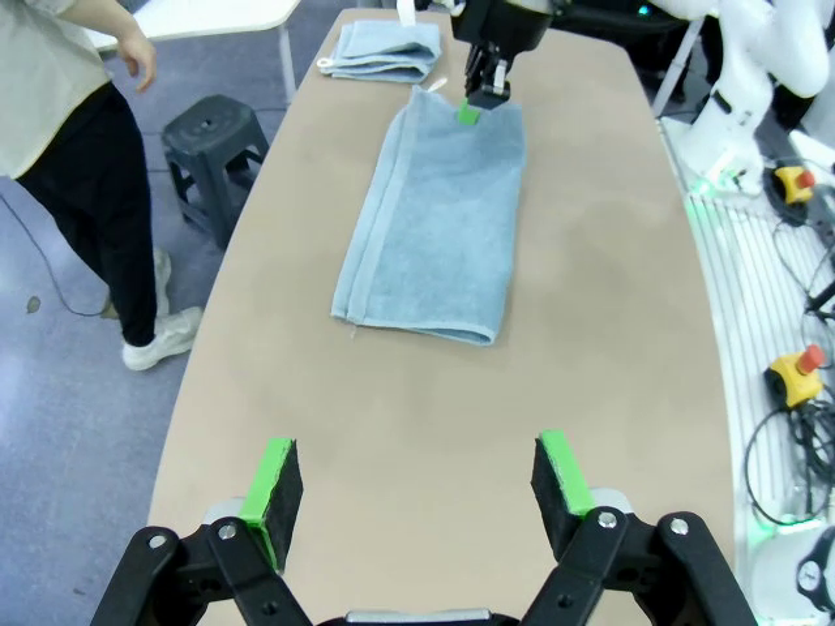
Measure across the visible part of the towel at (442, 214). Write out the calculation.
Real span ≈ 18.1 cm
Edges: (365, 202), (515, 227)
Span in pixels = √((515 - 365)² + (227 - 202)²) = 152 px
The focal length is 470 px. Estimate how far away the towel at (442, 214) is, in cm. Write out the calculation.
Distance = focal length × real span / span in pixels = 470 × 18.1 / 152 = 56.0 cm
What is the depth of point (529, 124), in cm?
65.1
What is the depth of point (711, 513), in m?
0.401
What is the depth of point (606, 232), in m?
0.561
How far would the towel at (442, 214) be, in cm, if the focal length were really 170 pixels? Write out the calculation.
Distance = focal length × real span / span in pixels = 170 × 18.1 / 152 = 20.2 cm
